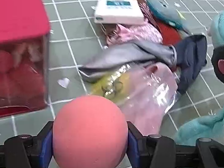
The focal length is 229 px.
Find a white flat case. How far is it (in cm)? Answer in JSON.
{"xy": [117, 10], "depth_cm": 33.0}
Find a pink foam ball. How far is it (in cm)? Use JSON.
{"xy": [90, 136], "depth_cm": 11.4}
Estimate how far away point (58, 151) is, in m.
0.118
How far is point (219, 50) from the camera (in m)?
0.160
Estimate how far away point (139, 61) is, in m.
0.285
